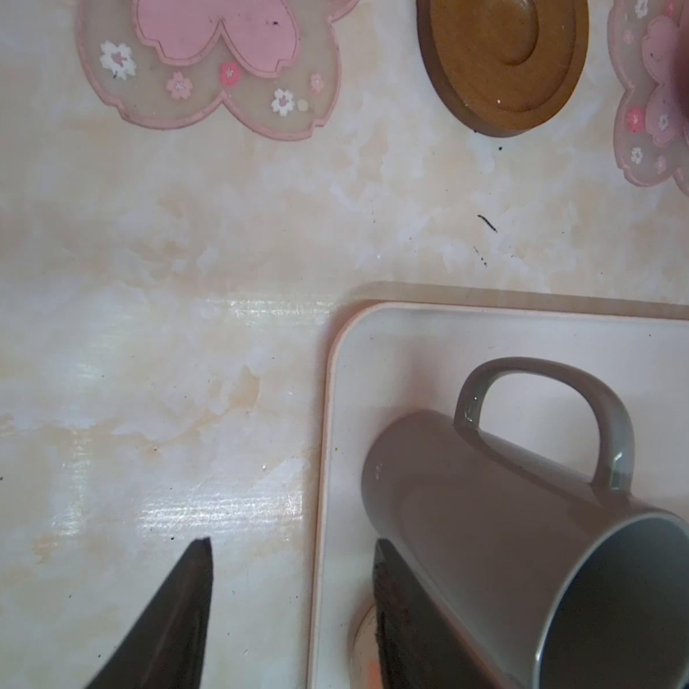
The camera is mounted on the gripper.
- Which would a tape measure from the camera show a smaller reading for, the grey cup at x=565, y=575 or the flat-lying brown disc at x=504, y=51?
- The grey cup.
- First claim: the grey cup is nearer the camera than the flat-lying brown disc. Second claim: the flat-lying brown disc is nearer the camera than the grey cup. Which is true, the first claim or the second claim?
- The first claim.
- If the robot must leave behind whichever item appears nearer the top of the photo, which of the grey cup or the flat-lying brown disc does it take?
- The grey cup.
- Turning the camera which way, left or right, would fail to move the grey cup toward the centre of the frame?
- Left.
